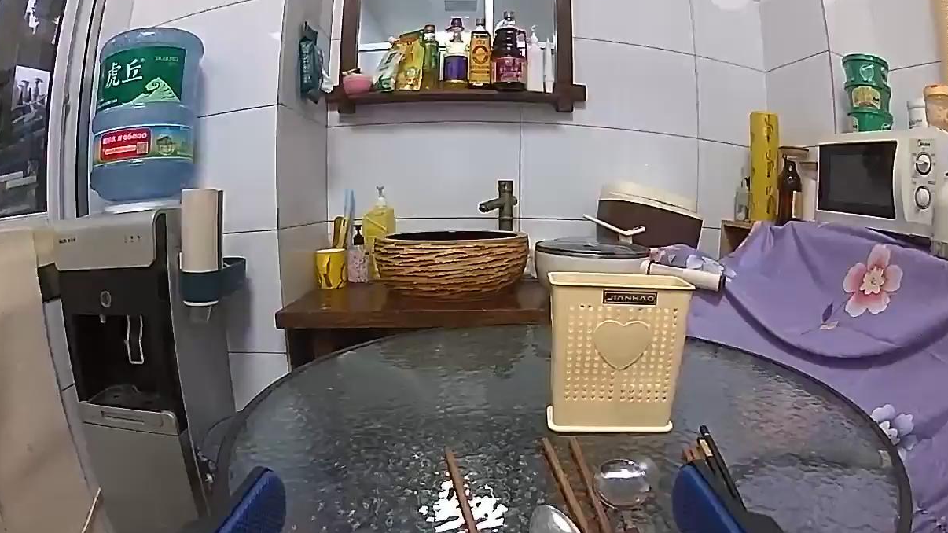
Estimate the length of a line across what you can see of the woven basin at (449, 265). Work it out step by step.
Real size ≈ 36.0 cm
Opposite edges: (376, 264), (526, 264)
Apparent size = 526 − 376 = 150 px
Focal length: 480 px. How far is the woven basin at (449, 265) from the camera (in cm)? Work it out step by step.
Depth = focal length × real size ÷ apparent size = 480 × 36.0 ÷ 150 = 115.2 cm
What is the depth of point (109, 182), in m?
0.776
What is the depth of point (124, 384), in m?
0.869
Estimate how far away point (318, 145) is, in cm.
130.8
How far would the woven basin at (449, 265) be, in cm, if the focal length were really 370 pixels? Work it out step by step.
Depth = focal length × real size ÷ apparent size = 370 × 36.0 ÷ 150 = 88.8 cm
